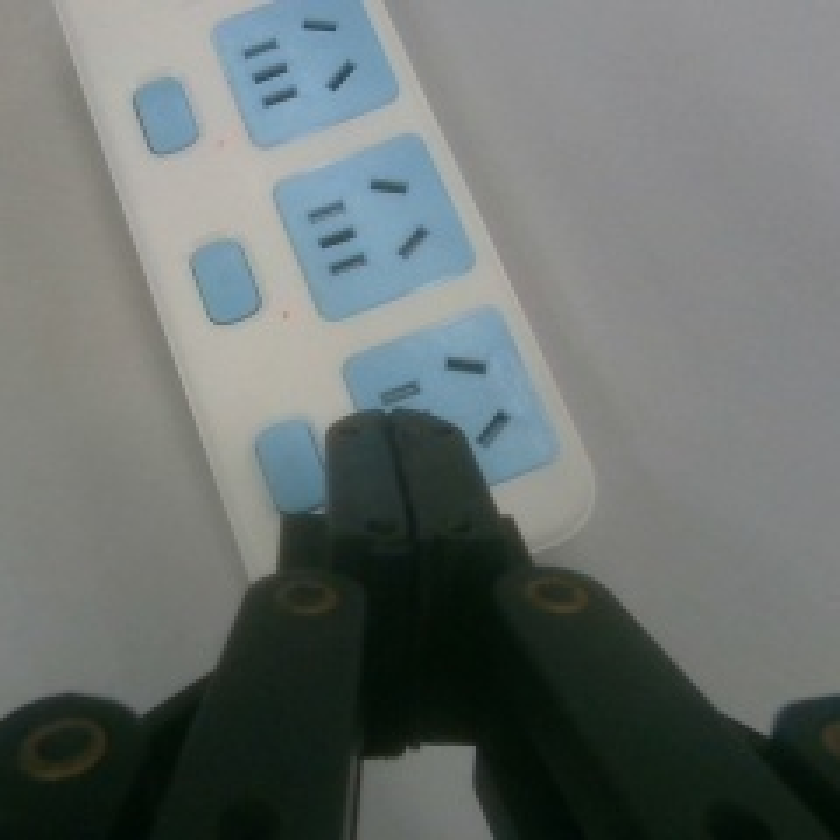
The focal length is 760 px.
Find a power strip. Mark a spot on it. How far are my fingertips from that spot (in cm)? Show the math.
Where the fingertips would meet: at (380, 464), depth ≈ 11.2 cm
Power strip: at (341, 309), depth ≈ 15.6 cm
Ahead = object depth - fingertip depth = 15.6 - 11.2 = 4.4 cm
Right of the fingertips ≈ -0.5 cm
Down from the fingertips ≈ -2.9 cm
Total distance = sqrt(ahead^2 + right^2 + down^2) = sqrt(4.4^2 + (-0.5)^2 + (-2.9)^2) = 5.3 cm
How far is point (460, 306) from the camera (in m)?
0.155
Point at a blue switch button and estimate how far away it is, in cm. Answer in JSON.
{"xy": [166, 110], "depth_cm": 16.8}
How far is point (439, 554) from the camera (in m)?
0.078
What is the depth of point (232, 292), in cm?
15.9
